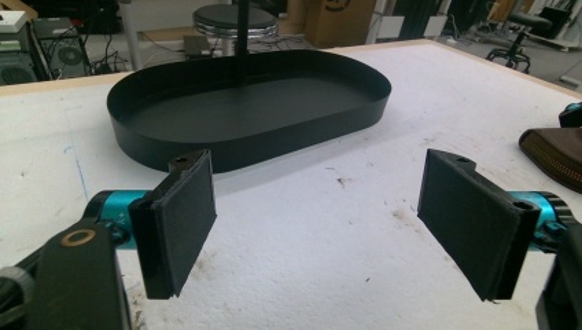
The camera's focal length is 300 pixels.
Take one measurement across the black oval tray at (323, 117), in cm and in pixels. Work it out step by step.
Actual size ≈ 28.2 cm
Edges: (112, 126), (388, 96)
Size in pixels = √((388 - 112)² + (126 - 96)²) = 278 px
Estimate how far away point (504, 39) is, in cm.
345.8
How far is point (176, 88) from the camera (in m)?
0.32
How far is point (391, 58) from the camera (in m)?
0.52
